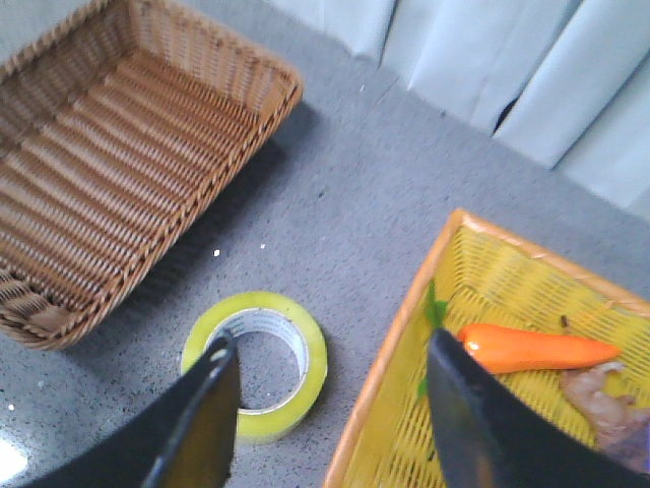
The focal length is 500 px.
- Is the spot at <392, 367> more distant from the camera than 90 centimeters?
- No.
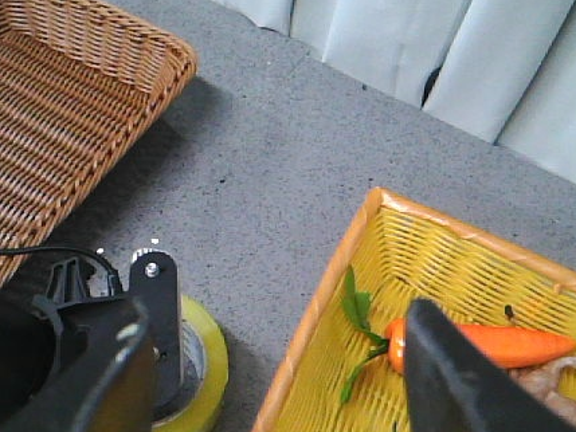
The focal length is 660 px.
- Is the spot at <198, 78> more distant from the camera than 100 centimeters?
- No.
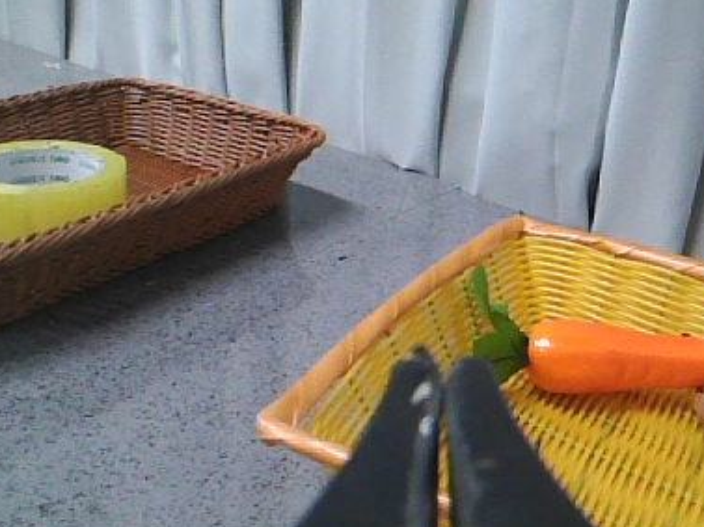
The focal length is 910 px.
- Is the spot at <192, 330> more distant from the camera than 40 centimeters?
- Yes.
